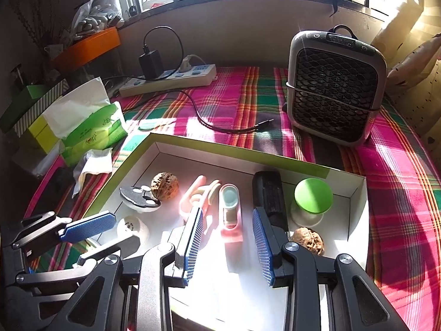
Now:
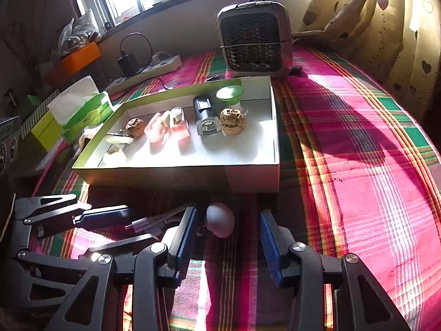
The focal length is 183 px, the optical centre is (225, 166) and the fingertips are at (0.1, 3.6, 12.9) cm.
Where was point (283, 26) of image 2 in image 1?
[380, 88]
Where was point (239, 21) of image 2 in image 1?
[325, 61]
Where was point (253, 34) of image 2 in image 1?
[340, 86]
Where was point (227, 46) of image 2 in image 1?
[299, 89]
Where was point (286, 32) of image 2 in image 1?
[380, 97]
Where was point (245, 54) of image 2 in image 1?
[321, 109]
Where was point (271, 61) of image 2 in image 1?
[352, 129]
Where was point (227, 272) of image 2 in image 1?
out of view
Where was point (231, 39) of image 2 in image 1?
[306, 81]
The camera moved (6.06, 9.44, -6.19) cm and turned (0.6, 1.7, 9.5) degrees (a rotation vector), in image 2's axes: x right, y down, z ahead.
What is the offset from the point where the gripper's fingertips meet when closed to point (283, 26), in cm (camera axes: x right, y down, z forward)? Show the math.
Same point in image 1: (380, 88)
Lens distortion: too large to triangulate
Depth ≈ 19.2 cm
Right of the camera ≈ 8.1 cm
Down from the camera ≈ -19.7 cm
From the fingertips = (right, down, depth) - fingertips = (8.1, -19.7, 19.2) - (0.1, 3.6, 12.9) = (8.0, -23.3, 6.3) cm
Would closing now pinch that exact spot? no
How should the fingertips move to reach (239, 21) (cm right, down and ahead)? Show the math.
Same point in image 1: (325, 61)
Lens distortion: too large to triangulate
Depth ≈ 21.0 cm
Right of the camera ≈ 2.0 cm
Down from the camera ≈ -21.6 cm
From the fingertips = (right, down, depth) - fingertips = (2.0, -21.6, 21.0) - (0.1, 3.6, 12.9) = (1.9, -25.2, 8.1) cm
Would closing now pinch that exact spot? no
